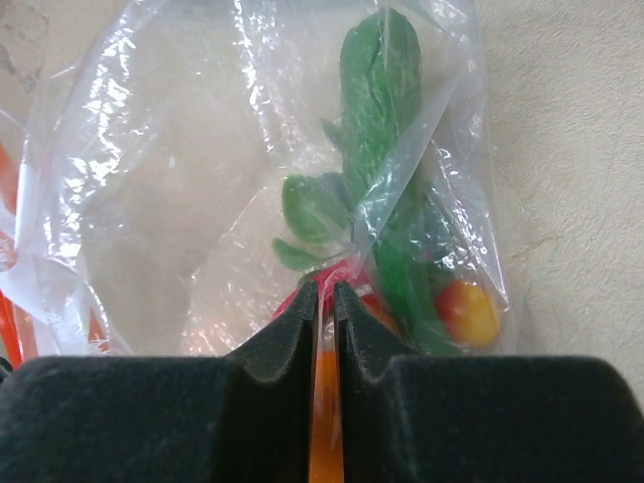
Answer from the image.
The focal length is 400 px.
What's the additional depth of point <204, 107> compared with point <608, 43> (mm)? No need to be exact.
82 millimetres
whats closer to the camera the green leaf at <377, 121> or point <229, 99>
the green leaf at <377, 121>
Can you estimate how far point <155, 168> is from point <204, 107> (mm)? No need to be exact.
51 millimetres
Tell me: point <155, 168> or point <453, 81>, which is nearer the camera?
point <453, 81>
